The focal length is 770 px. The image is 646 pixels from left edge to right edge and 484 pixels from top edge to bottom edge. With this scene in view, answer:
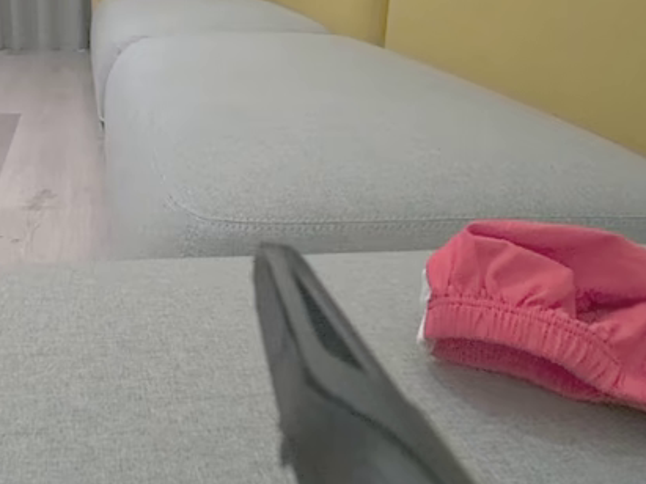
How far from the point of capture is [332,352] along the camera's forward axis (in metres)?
0.095

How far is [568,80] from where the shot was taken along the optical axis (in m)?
1.148

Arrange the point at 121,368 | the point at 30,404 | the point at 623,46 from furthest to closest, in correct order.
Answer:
the point at 623,46
the point at 121,368
the point at 30,404

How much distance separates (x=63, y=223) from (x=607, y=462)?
4.246 ft

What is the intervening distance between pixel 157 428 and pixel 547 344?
0.517ft

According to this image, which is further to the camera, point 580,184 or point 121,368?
point 580,184

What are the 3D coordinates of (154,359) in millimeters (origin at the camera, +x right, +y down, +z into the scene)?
(-79, 56, 363)

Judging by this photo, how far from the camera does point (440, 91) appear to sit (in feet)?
3.713

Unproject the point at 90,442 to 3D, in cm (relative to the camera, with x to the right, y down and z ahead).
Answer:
(-9.1, 8.1, 29.9)

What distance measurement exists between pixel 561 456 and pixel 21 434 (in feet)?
0.695

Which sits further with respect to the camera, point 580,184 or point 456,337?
point 580,184

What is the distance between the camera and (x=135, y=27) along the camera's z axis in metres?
1.811

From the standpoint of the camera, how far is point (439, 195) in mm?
763

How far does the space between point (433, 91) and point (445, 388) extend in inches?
31.86

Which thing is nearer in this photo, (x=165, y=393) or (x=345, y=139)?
(x=165, y=393)

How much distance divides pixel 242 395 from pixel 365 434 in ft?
0.877

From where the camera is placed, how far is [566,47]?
1.157 meters

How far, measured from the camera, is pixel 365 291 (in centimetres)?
46.2

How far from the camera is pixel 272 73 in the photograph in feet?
3.748

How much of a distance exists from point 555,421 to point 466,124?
24.02 inches

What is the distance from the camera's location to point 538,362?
14.29 inches

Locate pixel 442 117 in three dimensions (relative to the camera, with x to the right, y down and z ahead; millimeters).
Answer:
(132, -146, 958)

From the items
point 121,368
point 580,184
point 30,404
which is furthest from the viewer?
point 580,184
